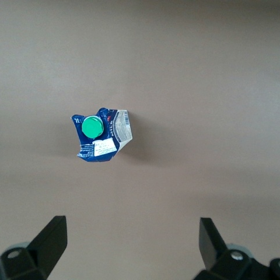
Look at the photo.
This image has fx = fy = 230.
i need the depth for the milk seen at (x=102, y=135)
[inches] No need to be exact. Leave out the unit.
14

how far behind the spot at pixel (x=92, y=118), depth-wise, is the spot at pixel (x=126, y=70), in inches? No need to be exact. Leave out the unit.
7

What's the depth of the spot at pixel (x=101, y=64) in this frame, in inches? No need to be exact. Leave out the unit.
21

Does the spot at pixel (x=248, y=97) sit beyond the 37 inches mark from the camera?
No.

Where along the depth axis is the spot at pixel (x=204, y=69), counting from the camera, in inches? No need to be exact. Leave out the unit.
20

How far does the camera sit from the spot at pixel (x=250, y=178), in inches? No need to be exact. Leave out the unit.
21

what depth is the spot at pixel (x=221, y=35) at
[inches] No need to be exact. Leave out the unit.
20

